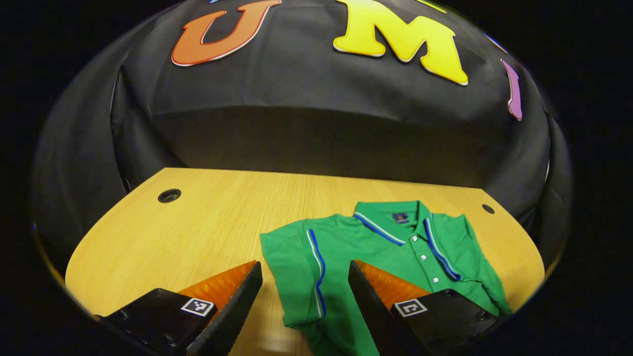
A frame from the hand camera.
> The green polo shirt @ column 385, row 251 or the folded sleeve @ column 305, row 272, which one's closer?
The folded sleeve.
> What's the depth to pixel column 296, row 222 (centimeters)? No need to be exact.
Approximately 26 centimeters.
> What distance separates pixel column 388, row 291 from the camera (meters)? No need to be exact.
Approximately 0.08 meters.
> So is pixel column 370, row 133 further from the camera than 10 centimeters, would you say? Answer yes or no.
Yes.
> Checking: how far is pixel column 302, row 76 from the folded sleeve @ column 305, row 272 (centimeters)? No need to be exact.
Approximately 36 centimeters.
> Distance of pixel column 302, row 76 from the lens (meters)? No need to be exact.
Approximately 0.26 meters.
